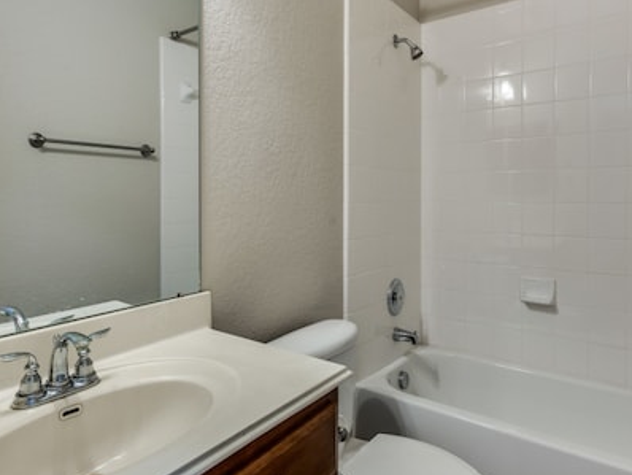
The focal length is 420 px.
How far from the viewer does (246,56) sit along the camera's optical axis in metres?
1.23

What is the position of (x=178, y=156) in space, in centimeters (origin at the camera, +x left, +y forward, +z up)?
(35, 110, 22)

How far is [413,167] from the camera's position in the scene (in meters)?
2.09

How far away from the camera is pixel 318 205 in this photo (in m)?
1.54

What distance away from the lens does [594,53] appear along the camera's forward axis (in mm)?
1636

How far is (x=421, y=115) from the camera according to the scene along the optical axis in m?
2.12

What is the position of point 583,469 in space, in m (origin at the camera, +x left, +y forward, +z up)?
(-0.81, 1.28, -0.69)

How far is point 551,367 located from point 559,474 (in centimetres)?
63

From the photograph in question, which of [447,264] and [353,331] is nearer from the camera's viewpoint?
[353,331]

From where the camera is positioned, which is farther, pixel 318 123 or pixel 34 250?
pixel 318 123

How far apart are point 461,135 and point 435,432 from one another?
52.1 inches

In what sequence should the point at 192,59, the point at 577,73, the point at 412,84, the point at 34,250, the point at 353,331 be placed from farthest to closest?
the point at 412,84, the point at 577,73, the point at 353,331, the point at 192,59, the point at 34,250

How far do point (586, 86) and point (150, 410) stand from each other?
194 cm

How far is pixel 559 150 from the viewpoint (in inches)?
68.7

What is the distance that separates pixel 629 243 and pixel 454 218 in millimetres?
732

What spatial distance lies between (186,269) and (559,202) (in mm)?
1565

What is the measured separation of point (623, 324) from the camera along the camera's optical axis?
169cm

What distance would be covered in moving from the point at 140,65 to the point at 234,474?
3.02ft

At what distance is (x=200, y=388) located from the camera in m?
0.84

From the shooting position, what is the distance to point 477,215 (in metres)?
2.00

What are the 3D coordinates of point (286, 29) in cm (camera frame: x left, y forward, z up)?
(9, 135, 70)

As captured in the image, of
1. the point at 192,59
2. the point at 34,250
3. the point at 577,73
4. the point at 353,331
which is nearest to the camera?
the point at 34,250
